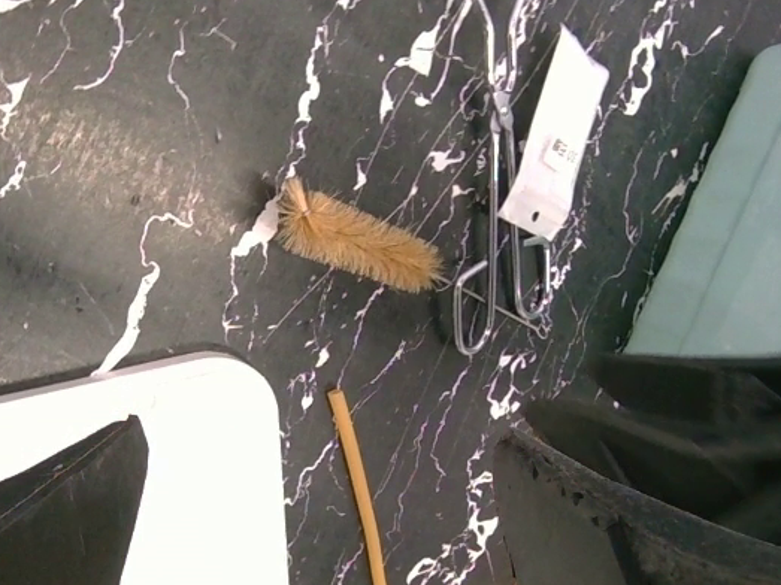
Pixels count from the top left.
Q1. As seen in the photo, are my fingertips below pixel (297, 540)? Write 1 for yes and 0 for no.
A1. 0

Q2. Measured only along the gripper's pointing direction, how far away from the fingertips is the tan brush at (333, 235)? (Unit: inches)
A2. 4.7 inches

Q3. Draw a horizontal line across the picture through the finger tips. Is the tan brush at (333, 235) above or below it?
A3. above

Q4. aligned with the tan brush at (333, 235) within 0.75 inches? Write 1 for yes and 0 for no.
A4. 0

